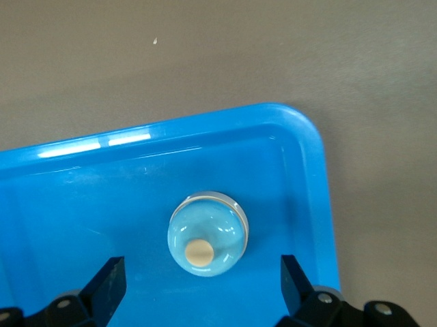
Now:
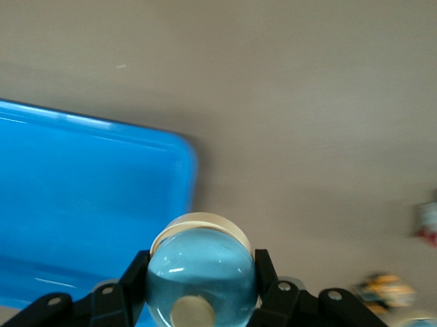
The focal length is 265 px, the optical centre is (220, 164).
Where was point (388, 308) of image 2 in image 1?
out of view
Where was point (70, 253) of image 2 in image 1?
out of view
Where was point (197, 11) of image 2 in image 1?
out of view
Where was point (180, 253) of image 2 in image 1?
moved
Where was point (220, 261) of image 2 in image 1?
moved
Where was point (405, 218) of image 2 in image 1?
out of view
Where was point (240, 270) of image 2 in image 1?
moved
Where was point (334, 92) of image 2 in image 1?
out of view
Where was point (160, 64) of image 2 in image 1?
[206, 17]
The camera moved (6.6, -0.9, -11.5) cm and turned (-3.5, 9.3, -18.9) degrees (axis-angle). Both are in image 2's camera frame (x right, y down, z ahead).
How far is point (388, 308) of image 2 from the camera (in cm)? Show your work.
Match in image 1: out of view, so can't triangulate
Estimated depth ≈ 32.3 cm
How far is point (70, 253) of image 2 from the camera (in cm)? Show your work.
Match in image 1: out of view, so can't triangulate
Estimated depth ≈ 35.4 cm
